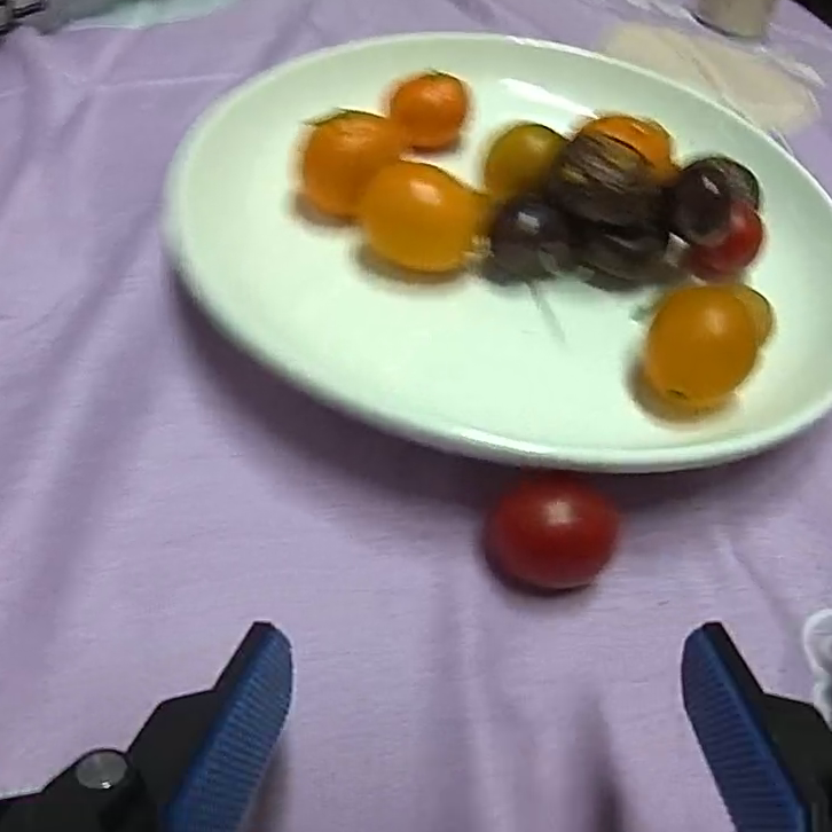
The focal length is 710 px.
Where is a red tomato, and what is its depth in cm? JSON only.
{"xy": [550, 535], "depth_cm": 16.4}
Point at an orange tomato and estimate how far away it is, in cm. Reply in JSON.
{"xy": [346, 148], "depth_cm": 22.1}
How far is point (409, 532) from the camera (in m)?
0.184
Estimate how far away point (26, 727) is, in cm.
13.0
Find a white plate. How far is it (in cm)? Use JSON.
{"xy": [461, 365], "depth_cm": 21.2}
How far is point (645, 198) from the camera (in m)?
0.217
